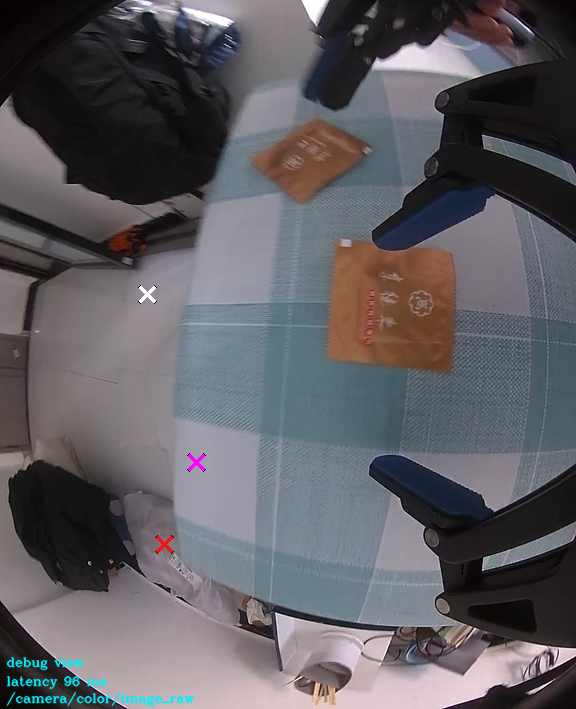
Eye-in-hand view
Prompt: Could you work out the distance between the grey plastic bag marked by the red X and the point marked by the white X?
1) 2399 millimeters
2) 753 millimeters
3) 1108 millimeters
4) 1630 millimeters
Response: 2

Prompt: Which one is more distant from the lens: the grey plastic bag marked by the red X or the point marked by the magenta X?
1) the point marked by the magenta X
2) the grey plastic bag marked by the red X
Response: 2

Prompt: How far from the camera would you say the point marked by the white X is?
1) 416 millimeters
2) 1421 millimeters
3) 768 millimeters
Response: 3

